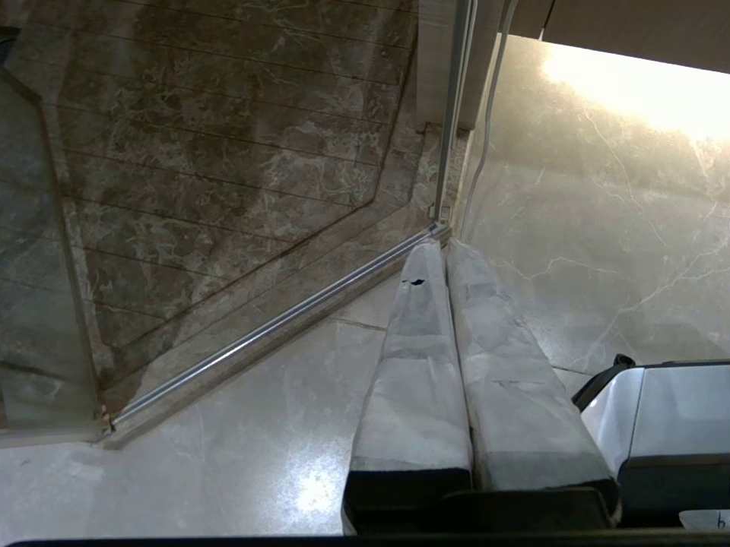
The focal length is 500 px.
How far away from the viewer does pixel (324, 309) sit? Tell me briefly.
Approximately 730mm.
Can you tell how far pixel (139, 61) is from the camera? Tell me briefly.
The camera is 878mm from pixel (139, 61).
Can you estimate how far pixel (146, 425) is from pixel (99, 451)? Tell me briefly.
They're about 73mm apart.
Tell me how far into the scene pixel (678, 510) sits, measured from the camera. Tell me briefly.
The camera is 432mm from pixel (678, 510).
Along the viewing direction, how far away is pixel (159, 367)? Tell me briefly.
Approximately 707mm.
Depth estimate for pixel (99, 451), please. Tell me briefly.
707mm or so.
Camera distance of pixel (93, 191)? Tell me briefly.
It's roughly 806mm from the lens.
